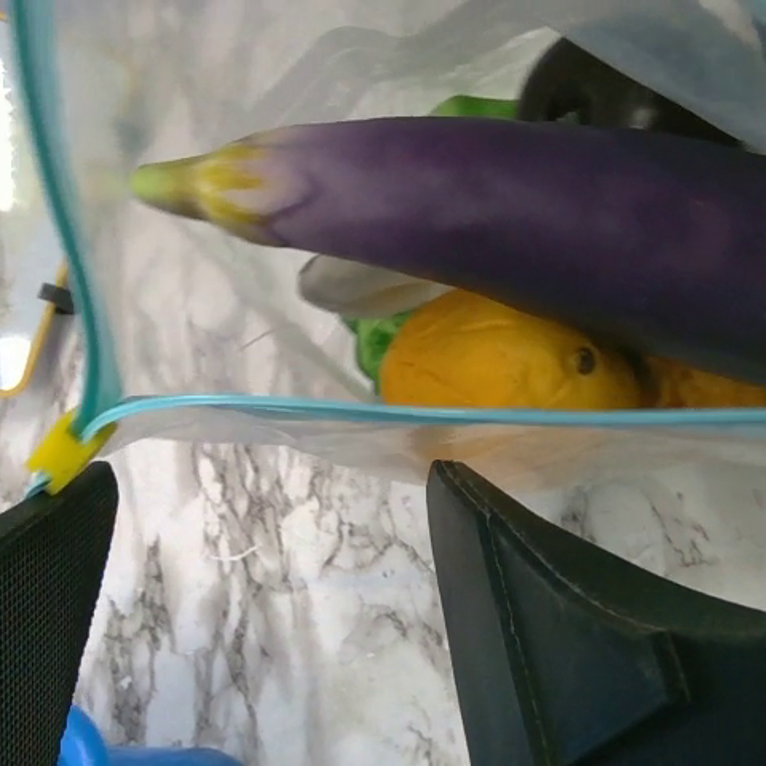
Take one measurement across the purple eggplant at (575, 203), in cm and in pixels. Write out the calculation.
Actual size ~ 3.9 cm
Edge pixels: (544, 314), (597, 128)
Size in pixels = sqrt((597 - 544)**2 + (314 - 128)**2) = 193 px
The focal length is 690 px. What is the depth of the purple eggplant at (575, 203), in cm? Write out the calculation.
Distance = focal length * actual size / size in pixels = 690 * 3.9 / 193 = 13.9 cm
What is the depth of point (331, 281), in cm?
18.3
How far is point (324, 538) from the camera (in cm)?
37.6
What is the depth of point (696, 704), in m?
0.053
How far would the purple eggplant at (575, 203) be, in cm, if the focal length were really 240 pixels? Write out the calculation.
Distance = focal length * actual size / size in pixels = 240 * 3.9 / 193 = 4.8 cm
